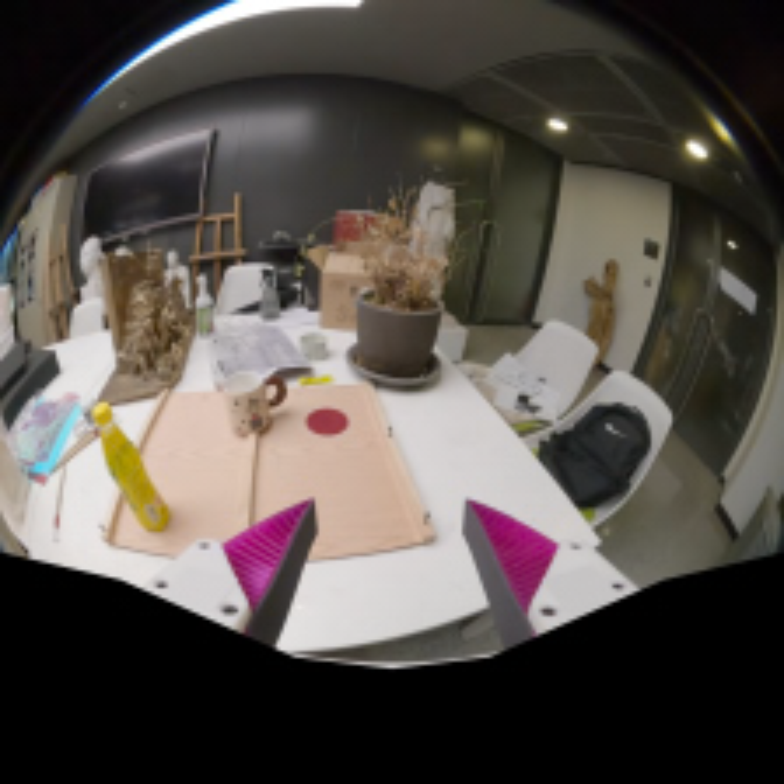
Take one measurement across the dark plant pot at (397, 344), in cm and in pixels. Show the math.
Physical size: about 18.9 cm
Edges: (359, 332), (431, 346)
Apparent size = sqrt((431 - 359)^2 + (346 - 332)^2) = 73 px
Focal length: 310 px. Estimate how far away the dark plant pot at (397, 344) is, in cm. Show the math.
Distance = focal length * physical size / apparent size = 310 * 18.9 / 73 = 80.3 cm
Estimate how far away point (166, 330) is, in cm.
73.6
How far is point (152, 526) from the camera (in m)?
0.326
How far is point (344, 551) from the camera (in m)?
0.391
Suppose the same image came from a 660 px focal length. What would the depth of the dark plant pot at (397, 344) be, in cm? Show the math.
Distance = focal length * physical size / apparent size = 660 * 18.9 / 73 = 170.9 cm
